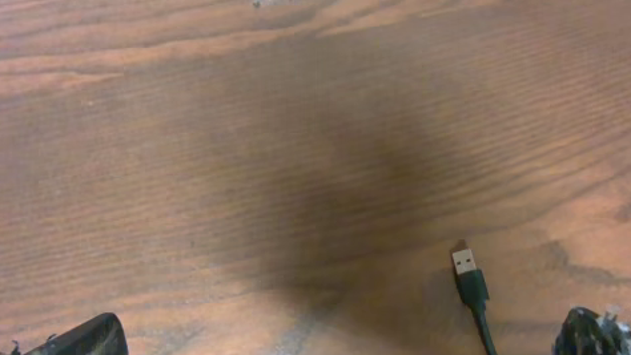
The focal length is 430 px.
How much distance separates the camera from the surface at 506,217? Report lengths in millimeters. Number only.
258
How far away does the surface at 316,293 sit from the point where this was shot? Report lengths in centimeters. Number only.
24.4
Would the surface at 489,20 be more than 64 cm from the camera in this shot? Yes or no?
no
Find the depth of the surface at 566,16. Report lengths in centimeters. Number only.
31.8
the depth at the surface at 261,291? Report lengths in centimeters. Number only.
24.5
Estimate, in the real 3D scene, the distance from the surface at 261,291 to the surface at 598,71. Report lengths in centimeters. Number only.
27.4
